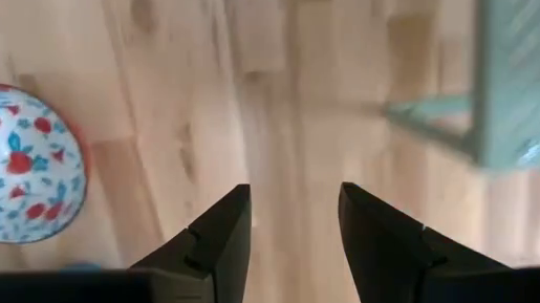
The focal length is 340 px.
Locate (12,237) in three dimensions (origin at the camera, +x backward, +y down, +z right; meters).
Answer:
(-0.267, 0.068, -0.205)

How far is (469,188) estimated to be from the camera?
0.331 metres

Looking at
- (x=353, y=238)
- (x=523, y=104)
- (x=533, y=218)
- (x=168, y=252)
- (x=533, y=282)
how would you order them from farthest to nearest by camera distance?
(x=533, y=218) → (x=523, y=104) → (x=353, y=238) → (x=168, y=252) → (x=533, y=282)

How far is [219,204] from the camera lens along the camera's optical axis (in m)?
0.087

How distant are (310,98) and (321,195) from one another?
93 millimetres

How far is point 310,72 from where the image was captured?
290 millimetres

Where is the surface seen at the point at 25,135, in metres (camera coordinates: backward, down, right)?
(-0.278, -0.013, -0.203)

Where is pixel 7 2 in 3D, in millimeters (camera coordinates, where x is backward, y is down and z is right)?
(-259, -117, -207)

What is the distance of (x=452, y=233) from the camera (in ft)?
1.130

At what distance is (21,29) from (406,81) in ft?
1.062

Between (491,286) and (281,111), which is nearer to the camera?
(491,286)

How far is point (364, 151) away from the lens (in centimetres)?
31.4

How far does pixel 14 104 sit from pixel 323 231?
0.287m

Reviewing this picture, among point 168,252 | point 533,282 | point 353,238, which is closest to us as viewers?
point 533,282

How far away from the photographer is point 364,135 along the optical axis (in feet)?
1.016

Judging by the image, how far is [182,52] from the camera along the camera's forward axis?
279 mm

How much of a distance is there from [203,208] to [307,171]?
10.3 cm

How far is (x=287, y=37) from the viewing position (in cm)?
28.1

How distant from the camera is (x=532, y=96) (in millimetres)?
167

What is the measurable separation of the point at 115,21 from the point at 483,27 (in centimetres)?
25.5

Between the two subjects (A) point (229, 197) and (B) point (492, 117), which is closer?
(A) point (229, 197)

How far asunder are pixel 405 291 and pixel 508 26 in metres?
0.150

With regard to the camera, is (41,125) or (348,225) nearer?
(348,225)
